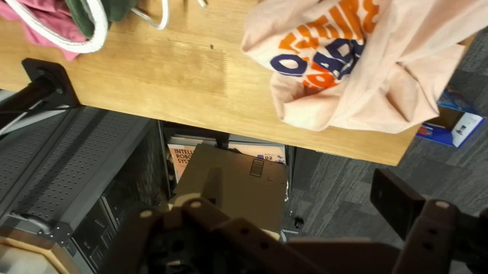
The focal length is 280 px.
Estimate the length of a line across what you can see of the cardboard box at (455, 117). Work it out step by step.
True span ≈ 18.4 cm
Edge pixels: (439, 142), (466, 101)
Span in pixels = √((466 - 439)² + (142 - 101)²) = 49 px
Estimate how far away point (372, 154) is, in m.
0.442
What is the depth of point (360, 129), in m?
0.413
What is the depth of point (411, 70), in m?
0.327
